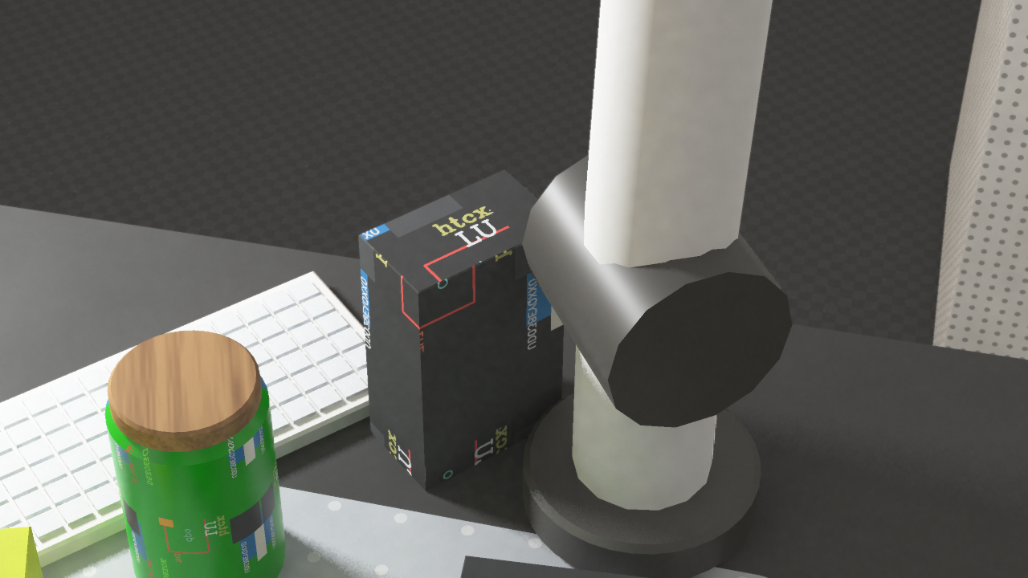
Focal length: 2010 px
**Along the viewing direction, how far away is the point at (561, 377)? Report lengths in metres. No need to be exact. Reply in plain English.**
Around 1.3 meters.

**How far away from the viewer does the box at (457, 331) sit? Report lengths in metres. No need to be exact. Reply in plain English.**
The depth is 1.2 meters.

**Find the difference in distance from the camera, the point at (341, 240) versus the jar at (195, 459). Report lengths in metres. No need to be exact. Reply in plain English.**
It's 1.7 meters deeper.

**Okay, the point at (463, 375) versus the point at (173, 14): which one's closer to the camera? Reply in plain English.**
Closer: the point at (463, 375)

